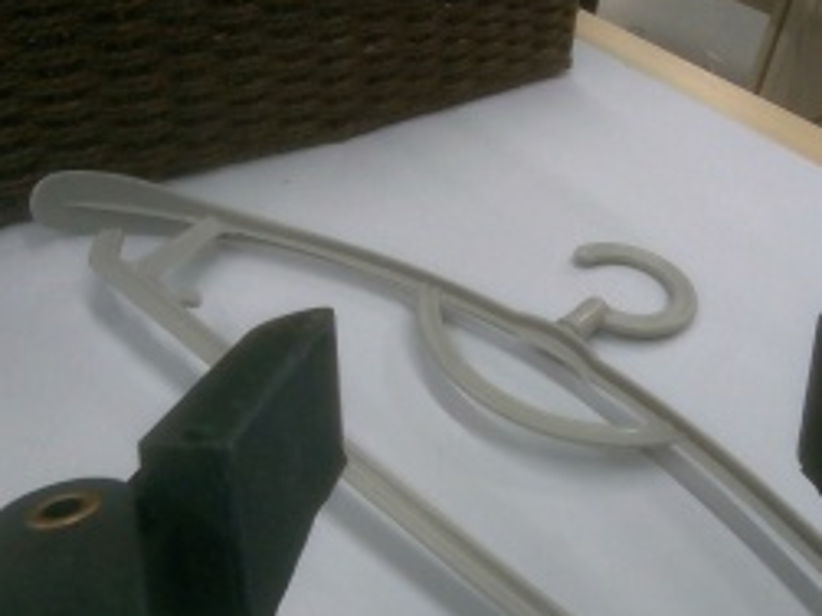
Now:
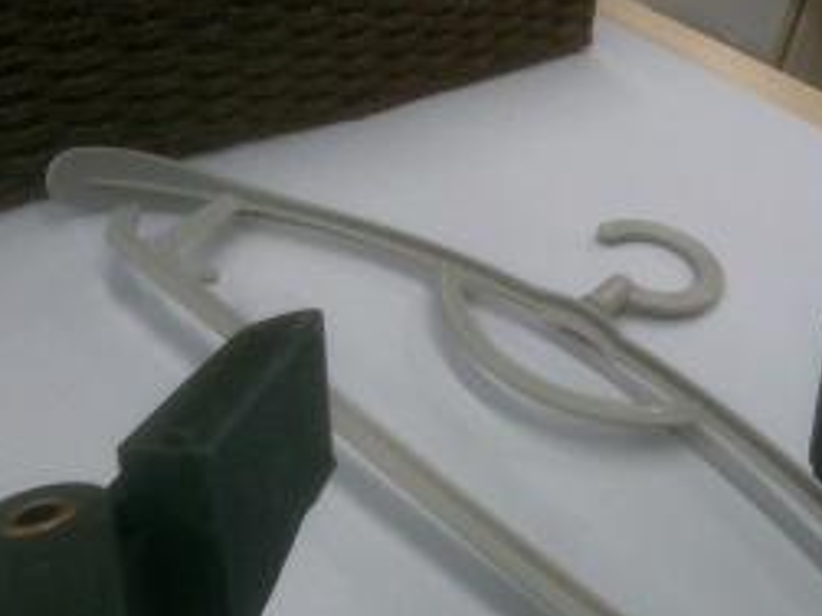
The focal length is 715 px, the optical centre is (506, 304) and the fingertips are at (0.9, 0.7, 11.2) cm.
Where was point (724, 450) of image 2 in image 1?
[695, 470]
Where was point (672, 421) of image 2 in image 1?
[645, 441]
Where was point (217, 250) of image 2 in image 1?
[200, 274]
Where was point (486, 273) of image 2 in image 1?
[464, 296]
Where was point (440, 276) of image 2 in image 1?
[419, 299]
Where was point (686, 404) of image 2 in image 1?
[658, 425]
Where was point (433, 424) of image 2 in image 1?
[411, 445]
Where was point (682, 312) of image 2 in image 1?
[656, 335]
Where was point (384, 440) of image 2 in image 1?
[361, 461]
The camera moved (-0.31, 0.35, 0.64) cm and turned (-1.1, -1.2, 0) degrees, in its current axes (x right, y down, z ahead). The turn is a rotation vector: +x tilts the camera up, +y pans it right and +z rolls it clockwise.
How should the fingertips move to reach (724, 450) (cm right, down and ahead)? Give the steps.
Same point in image 1: (695, 470)
Lens distortion: small
With the camera's turn undone = (695, 470) rotated by (1.1, 1.2, 0) degrees = (710, 457)
Disparity in x = 710 - 724 = -14 px
Pixels from centre = 710 - 506 = 204 px
Depth = (focal length * move right - pixels from centre * move ahead) / disparity = (715 * (-0.31) - 204 * 0.64) / (-14) = (-221.65 - 130.56) / (-14) = -352.21 / (-14) = 25.2 cm
Right of the camera = (x - centre x) * depth / focal length = (724 - 506) * 25.2 / 715 = 7.7 cm
Down from the camera = (y - centre y) * depth / focal length = (450 - 304) * 25.2 / 715 = 5.1 cm
Offset = (right, down, depth) - fingertips = (7.7, 5.1, 25.2) - (0.9, 0.7, 11.2) = (6.8, 4.4, 14.0) cm
Between the fingers? no
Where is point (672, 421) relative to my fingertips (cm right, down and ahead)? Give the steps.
Same point in image 1: (645, 441)
Lens distortion: small, but the point shifts too little to triangulate reliably
Depth by eye ~ 24.0 cm
Right of the camera = (x - centre x) * depth / focal length = (672 - 506) * 24.0 / 715 = 5.6 cm
Down from the camera = (y - centre y) * depth / focal length = (421 - 304) * 24.0 / 715 = 3.9 cm
Offset = (right, down, depth) - fingertips = (5.6, 3.9, 24.0) - (0.9, 0.7, 11.2) = (4.7, 3.2, 12.8) cm
Between the fingers? no
